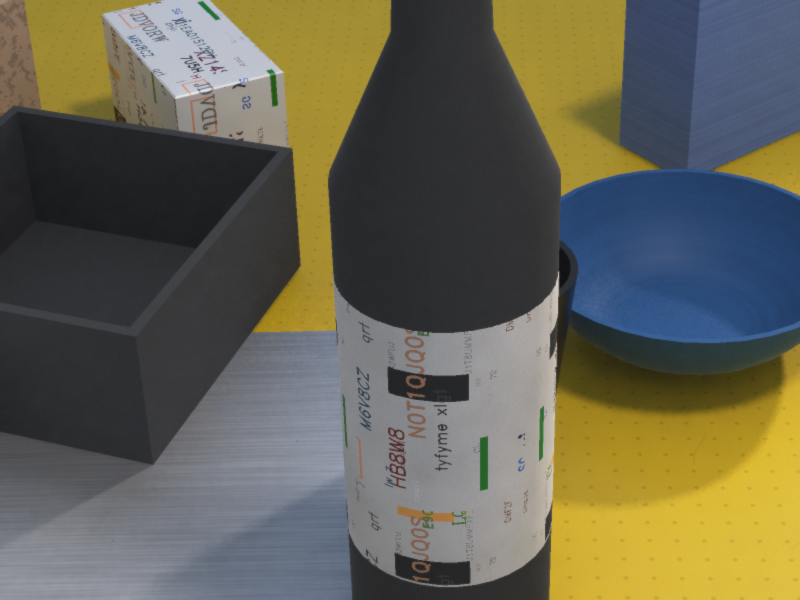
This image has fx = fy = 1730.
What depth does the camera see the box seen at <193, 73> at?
89.4 centimeters
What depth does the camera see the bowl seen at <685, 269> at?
84.7 centimeters
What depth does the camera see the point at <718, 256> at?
84.6 centimeters
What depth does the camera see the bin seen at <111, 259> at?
87.0 centimeters
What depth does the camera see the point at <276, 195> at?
81.9 centimeters
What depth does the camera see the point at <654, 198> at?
85.3 centimeters
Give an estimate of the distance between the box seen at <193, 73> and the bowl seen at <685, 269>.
27.1 centimeters
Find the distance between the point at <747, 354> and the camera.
74.1 centimeters
